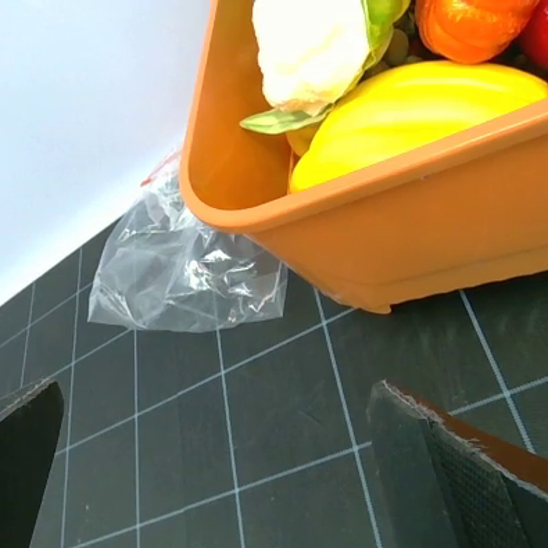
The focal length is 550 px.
Quick check: fingertips to the white cauliflower at [311, 40], along the approach axis, how far?

26.2 centimeters

Is the white cauliflower at [311, 40] left or right of the gripper, and by how much?

Right 5.5 centimeters

